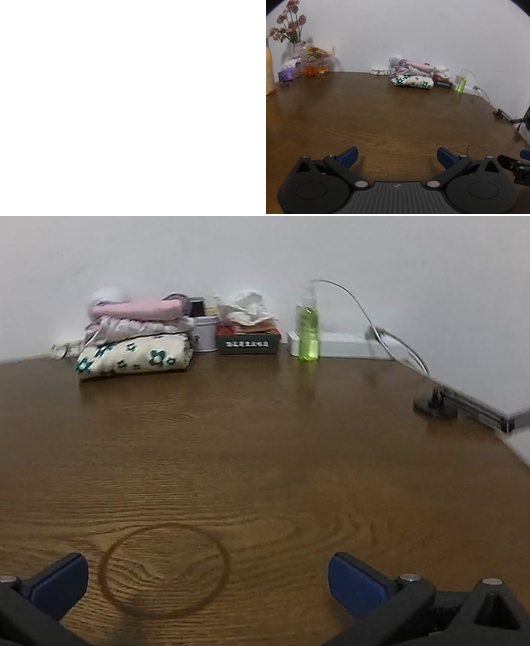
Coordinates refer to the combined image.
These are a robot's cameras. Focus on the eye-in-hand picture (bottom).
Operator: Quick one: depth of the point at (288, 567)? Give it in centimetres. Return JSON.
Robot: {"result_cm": 21.2}
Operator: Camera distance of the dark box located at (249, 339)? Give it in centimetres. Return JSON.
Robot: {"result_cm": 64.2}
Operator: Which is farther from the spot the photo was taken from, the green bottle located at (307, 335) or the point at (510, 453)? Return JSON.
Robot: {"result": "green bottle located at (307, 335)"}
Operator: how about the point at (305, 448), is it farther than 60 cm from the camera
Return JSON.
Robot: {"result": false}
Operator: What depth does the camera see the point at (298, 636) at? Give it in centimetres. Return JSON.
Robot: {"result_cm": 16.9}
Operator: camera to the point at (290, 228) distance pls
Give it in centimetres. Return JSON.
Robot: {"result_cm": 65.1}
